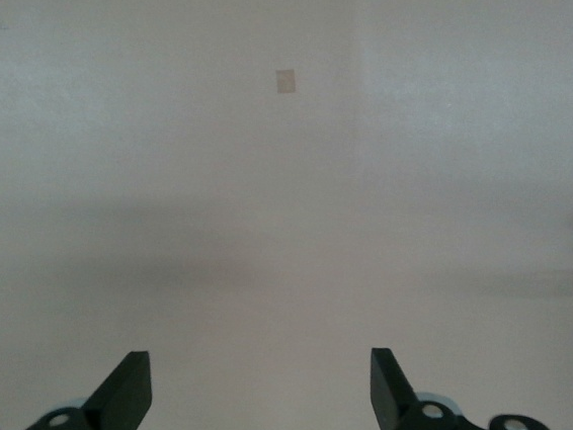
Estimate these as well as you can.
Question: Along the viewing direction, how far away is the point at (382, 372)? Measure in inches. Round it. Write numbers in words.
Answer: Five inches

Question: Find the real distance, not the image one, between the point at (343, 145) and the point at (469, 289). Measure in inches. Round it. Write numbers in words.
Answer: Eleven inches

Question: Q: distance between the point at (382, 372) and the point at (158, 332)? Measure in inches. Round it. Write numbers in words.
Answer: Twenty inches

